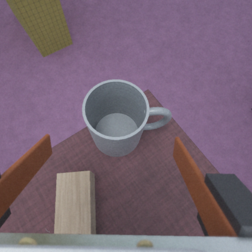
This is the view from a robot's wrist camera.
the mug at (119, 116) z distance from camera: 291 millimeters
distance from camera to the point at (239, 122): 1291 millimeters
range to the block at (75, 203): 205 millimeters
measured distance the block at (75, 203) to the mug at (119, 116): 144 millimeters
